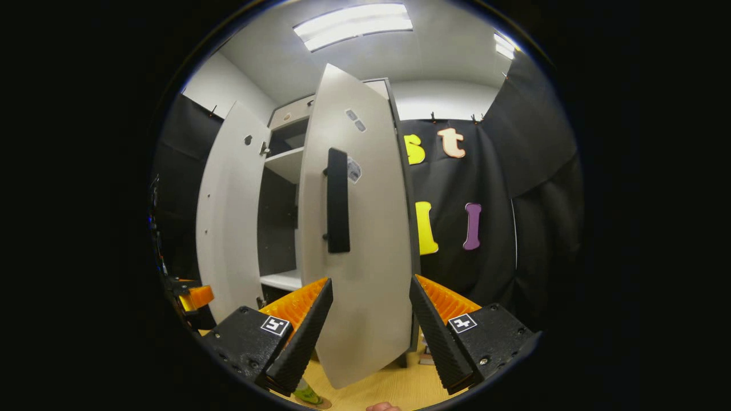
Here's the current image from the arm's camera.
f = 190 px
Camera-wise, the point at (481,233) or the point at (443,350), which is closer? The point at (443,350), I think.
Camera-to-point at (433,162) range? 104.6 cm from the camera.
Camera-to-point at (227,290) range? It's roughly 41.5 cm from the lens.
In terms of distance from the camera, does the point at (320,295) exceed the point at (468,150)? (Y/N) N.
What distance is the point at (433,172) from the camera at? 103.3 cm, roughly.
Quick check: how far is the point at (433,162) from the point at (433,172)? Around 7.5 cm.
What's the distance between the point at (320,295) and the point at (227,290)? Just about 49.9 cm.
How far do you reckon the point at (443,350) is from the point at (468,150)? My estimate is 131.2 cm.
